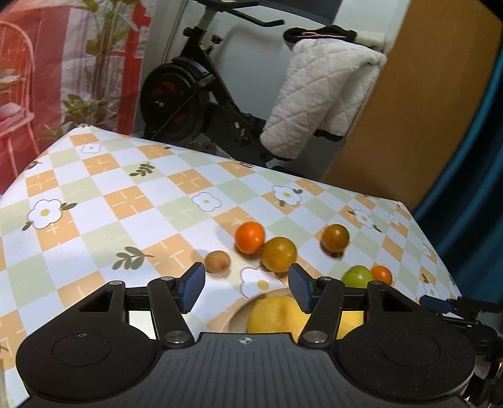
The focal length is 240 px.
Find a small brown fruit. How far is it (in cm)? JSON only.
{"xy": [217, 261], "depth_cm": 24.6}
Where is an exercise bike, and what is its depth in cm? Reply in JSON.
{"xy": [179, 111], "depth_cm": 111.0}
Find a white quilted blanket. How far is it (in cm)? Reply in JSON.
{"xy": [330, 75], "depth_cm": 63.1}
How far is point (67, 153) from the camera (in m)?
0.320
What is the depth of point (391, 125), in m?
0.534
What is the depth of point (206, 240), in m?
0.290
